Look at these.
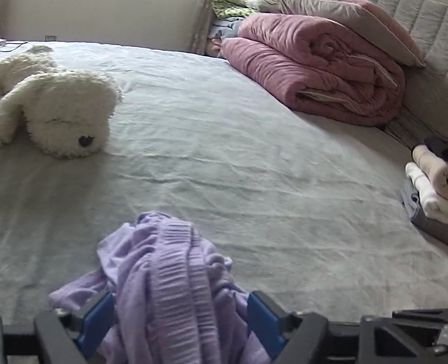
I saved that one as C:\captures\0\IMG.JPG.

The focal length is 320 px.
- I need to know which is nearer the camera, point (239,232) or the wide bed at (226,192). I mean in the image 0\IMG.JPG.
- point (239,232)
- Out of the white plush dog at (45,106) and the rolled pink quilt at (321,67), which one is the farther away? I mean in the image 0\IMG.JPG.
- the rolled pink quilt
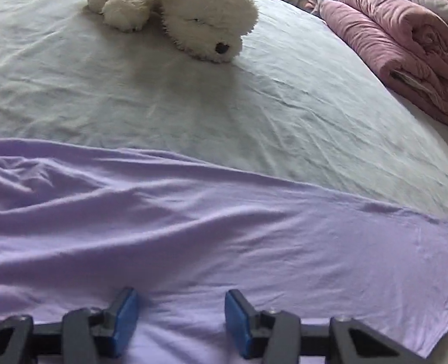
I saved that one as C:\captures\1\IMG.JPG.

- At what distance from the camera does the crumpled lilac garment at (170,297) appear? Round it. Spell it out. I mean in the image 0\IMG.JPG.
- seventeen centimetres
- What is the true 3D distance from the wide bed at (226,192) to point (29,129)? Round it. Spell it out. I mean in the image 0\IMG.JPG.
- twenty-eight centimetres
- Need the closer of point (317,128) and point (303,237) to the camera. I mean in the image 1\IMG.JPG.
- point (303,237)
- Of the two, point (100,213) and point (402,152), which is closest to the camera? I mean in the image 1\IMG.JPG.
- point (100,213)
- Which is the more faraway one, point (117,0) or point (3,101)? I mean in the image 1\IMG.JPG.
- point (117,0)
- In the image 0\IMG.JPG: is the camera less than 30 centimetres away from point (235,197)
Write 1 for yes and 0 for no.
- 0
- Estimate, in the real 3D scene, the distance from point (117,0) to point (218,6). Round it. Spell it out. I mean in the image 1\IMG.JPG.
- fourteen centimetres
